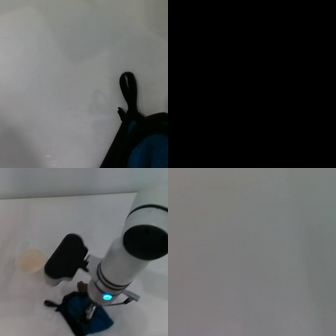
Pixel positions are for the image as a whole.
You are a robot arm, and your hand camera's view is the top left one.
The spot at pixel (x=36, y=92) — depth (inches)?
9.0
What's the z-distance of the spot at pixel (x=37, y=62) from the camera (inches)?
9.0
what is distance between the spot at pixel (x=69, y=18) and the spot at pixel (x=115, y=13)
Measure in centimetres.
4.8
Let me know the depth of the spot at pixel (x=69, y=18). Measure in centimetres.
22.3
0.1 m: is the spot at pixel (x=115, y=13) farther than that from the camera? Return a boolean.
true
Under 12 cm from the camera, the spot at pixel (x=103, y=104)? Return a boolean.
false
